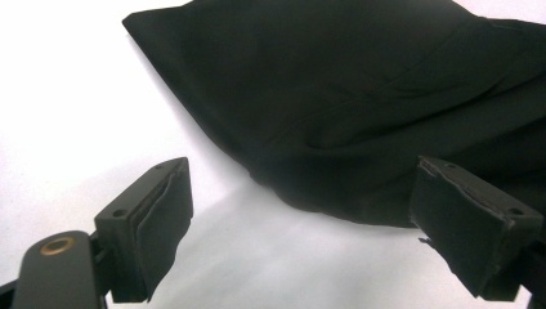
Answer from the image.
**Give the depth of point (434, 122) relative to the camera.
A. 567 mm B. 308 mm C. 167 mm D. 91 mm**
C

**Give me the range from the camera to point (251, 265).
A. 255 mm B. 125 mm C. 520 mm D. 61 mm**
B

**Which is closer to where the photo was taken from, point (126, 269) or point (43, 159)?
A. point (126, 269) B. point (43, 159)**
A

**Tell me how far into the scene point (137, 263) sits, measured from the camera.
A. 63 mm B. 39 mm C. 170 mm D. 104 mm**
A

